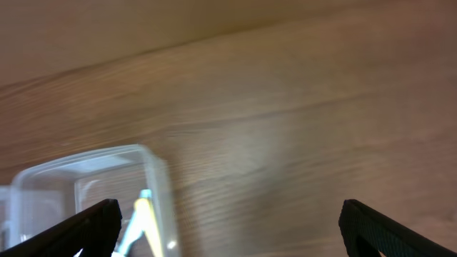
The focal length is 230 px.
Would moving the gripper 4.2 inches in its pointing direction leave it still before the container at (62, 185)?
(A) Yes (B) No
A
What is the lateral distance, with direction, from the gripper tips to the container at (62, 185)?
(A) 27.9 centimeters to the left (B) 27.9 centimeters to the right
A
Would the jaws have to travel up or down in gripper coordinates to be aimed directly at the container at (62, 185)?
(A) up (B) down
B
